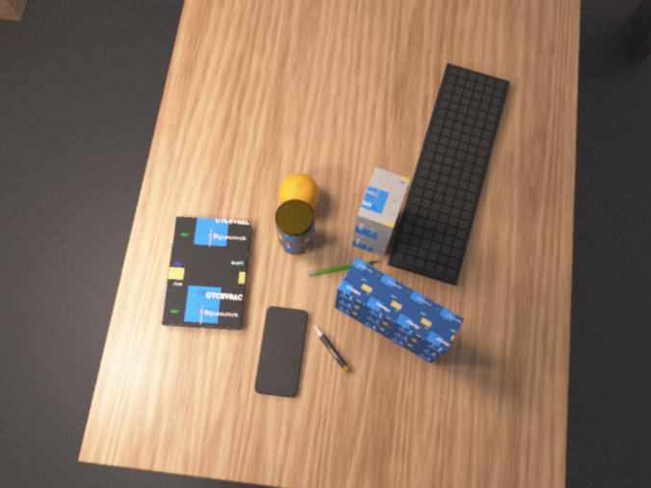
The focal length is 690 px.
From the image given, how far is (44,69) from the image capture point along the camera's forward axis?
2100 millimetres

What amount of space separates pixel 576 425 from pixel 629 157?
82.6 centimetres

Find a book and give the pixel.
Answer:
(206, 273)

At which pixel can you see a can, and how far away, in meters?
(295, 227), 1.136 meters

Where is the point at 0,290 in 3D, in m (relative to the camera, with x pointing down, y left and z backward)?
(0.128, 0.881, -1.903)

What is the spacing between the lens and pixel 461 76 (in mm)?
1342

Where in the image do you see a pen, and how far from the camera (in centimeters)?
(335, 268), 123.4 centimeters

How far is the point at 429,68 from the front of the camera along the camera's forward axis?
1365 millimetres

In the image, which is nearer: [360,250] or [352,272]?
[352,272]

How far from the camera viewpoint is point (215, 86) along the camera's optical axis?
1.344m

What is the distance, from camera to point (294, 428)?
3.809 feet

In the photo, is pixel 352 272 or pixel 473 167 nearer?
pixel 352 272

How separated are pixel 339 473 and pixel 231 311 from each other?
12.98 inches

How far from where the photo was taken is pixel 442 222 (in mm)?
1254

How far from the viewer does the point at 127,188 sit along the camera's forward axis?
1995mm

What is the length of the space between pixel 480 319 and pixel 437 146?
0.336m

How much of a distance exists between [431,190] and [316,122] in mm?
259

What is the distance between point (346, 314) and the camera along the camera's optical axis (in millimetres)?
1215

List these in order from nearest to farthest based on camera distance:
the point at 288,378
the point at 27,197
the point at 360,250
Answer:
1. the point at 288,378
2. the point at 360,250
3. the point at 27,197

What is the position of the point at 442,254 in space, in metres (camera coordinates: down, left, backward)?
(0.019, -0.212, -1.239)

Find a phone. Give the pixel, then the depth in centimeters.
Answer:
(281, 351), 119.0 centimeters
